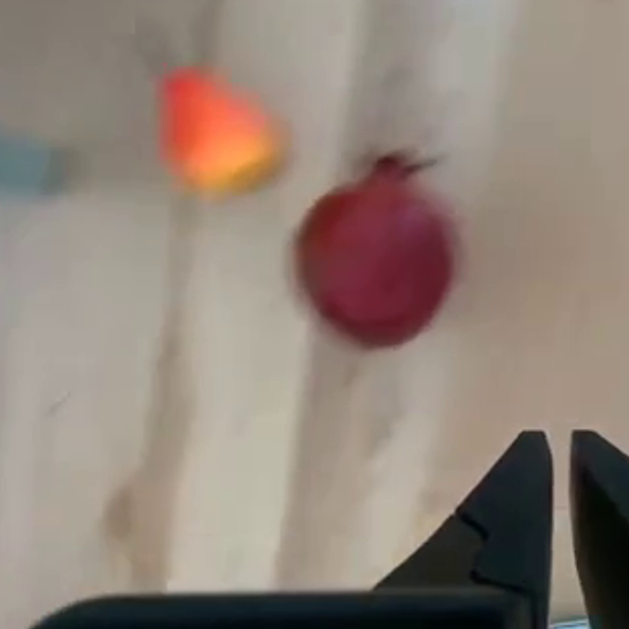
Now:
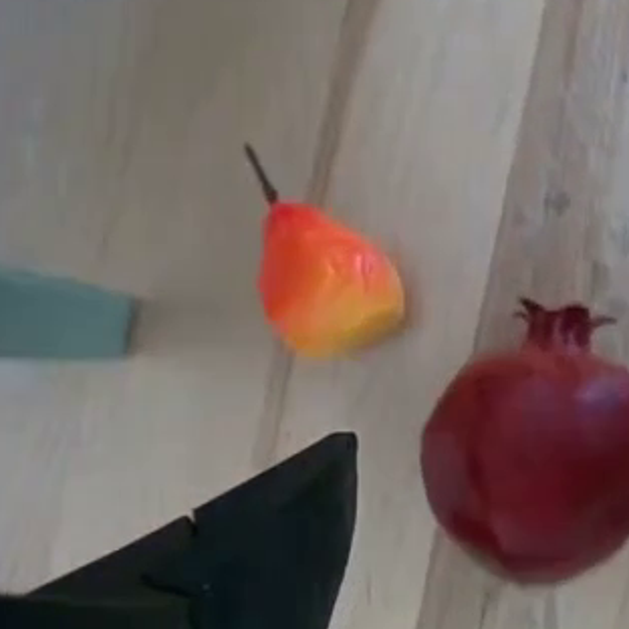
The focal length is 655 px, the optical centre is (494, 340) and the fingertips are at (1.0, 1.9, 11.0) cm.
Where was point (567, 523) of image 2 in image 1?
[386, 296]
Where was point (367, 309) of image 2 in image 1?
[248, 156]
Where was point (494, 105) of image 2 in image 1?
out of view
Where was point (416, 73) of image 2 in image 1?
out of view
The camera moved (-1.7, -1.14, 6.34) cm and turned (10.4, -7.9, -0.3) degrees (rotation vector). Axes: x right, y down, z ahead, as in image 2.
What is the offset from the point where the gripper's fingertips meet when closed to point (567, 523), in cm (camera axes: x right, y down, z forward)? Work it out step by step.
In image 1: (386, 296)
Lens distortion: small
With the camera's turn undone = (386, 296) rotated by (-10.4, 7.9, 0.3) degrees = (477, 415)
Shift in y = 415 − 523 = -108 px
Pixels from centre = 415 − 340 = 75 px
Depth = (focal length × move down − pixels from centre × move ahead) / shift = (655 × (-1.14) − 75 × 6.34) / (-108) = (-746.7 − 475.5) / (-108) = -1222.2 / (-108) = 11.3 cm
Right of the camera = (x − centre x) × depth / focal length = (567 − 494) × 11.3 / 655 = 1.3 cm
Down from the camera = (y − centre y) × depth / focal length = (523 − 340) × 11.3 / 655 = 3.2 cm
Offset = (right, down, depth) − fingertips = (1.3, 3.2, 11.3) − (1.0, 1.9, 11.0) = (0.3, 1.3, 0.3) cm
Is that point where the fingertips would close? maybe
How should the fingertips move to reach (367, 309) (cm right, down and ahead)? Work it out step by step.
In image 1: (248, 156)
Lens distortion: small, but the point shifts too little to triangulate reliably
Estimated depth ≈ 13.7 cm
Right of the camera = (x − centre x) × depth / focal length = (367 − 494) × 13.7 / 655 = -2.7 cm
Down from the camera = (y − centre y) × depth / focal length = (309 − 340) × 13.7 / 655 = -0.6 cm
Offset = (right, down, depth) − fingertips = (-2.7, -0.6, 13.7) − (1.0, 1.9, 11.0) = (-3.7, -2.5, 2.7) cm
Is that point where the fingertips would close? no
